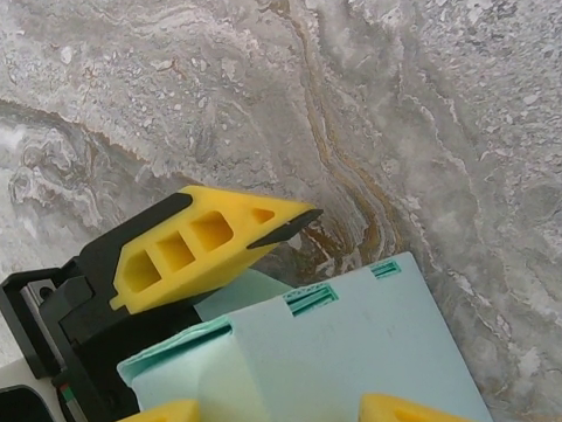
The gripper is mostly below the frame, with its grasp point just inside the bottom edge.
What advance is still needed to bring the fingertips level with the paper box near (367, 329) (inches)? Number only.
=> 1.3
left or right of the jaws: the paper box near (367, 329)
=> right
